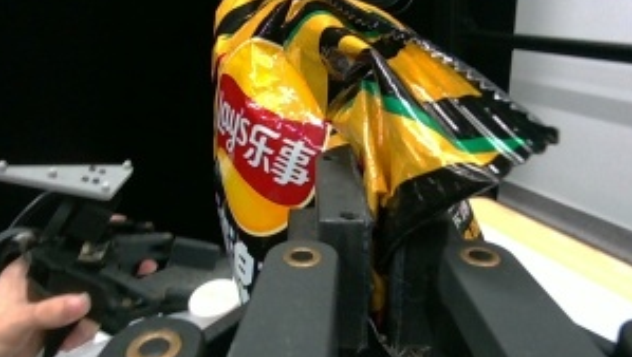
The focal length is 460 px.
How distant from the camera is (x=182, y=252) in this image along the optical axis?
391 mm

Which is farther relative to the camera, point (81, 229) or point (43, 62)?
point (43, 62)

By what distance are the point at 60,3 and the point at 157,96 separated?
28.6cm

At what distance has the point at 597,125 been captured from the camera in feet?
4.614

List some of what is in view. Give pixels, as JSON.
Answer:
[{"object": "bag", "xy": [341, 113]}]

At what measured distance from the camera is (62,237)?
0.321m

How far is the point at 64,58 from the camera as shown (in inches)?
39.76

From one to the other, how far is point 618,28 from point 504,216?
100.9 cm

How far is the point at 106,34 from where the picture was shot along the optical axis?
1.038m

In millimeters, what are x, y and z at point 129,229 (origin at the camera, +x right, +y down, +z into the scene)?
(-153, 41, 382)

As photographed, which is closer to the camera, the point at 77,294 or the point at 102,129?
the point at 77,294

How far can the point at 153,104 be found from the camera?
1138 mm

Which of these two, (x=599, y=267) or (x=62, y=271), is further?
(x=599, y=267)

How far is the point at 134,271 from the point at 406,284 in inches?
12.96

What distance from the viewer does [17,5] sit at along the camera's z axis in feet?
3.069

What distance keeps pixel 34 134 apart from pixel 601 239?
1.666 metres

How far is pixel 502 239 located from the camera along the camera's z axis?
21.99 inches

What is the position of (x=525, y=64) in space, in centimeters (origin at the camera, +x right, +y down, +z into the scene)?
(71.6, -39.0, 153.6)
